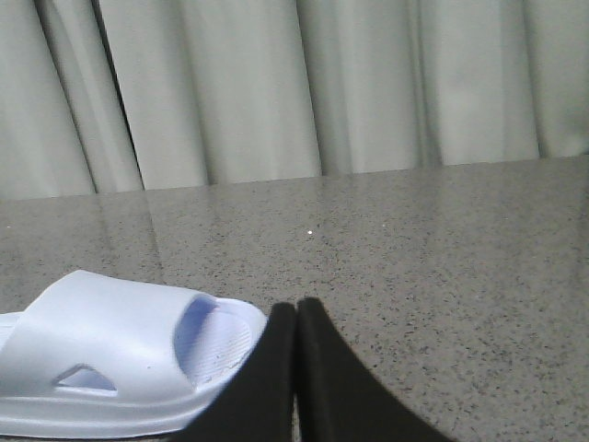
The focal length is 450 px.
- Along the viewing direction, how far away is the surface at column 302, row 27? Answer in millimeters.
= 600
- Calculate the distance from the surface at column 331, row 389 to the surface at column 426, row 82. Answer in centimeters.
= 61.0
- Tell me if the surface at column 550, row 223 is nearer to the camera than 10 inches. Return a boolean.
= false
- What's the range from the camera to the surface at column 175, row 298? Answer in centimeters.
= 26.7
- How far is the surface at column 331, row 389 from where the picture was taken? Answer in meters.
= 0.074
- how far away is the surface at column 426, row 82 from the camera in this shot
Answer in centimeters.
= 62.2
